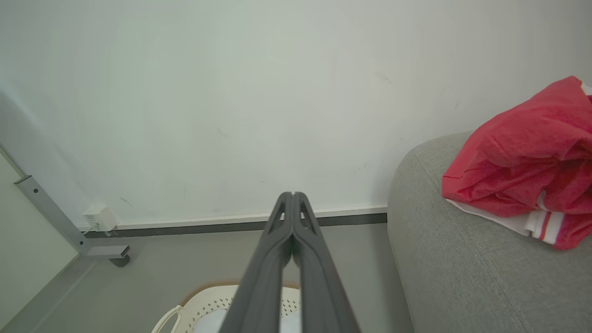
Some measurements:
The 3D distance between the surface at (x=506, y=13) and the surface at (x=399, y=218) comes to 44.4 centimetres.
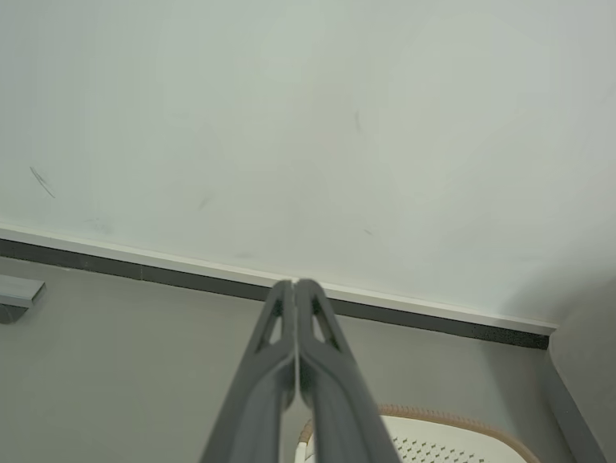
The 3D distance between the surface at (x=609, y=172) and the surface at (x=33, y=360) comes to 92.2 centimetres.
